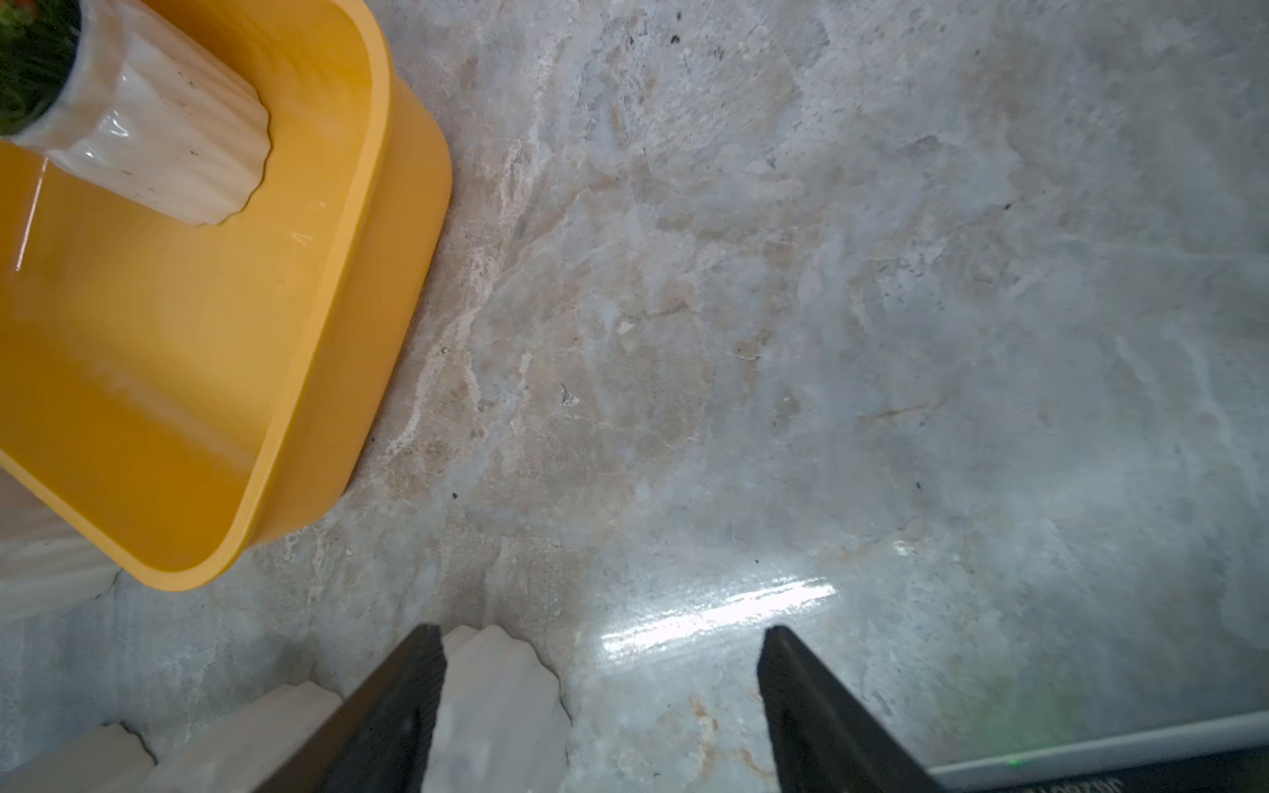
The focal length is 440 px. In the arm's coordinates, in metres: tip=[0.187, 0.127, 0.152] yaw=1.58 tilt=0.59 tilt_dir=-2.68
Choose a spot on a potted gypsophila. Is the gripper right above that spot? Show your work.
Potted gypsophila: pixel (121, 100)
Spot straight below the gripper: (687, 520)
Gap right in the image ≈ -0.261 m
Gap up in the image ≈ 0.191 m
Image right, in the arm's axes = (cos(yaw), sin(yaw)) = (cos(1.58), sin(1.58)) = (-0.009, 1.000)
Image up, in the arm's axes = (-sin(yaw), cos(yaw)) = (-1.000, -0.009)
Move = gap right × image right + gap up × image up = -0.261 × (-0.009, 1.000) + 0.191 × (-1.000, -0.009) = (-0.189, -0.263) m
Goal = tip + move = (0.187, 0.127) + (-0.189, -0.263) = (-0.002, -0.136) m
Length of the move = √((-0.189)² + (-0.263)²) = 0.324 m
Lined up (within 0.02 m)? 0.324 ≥ 0.02, so no
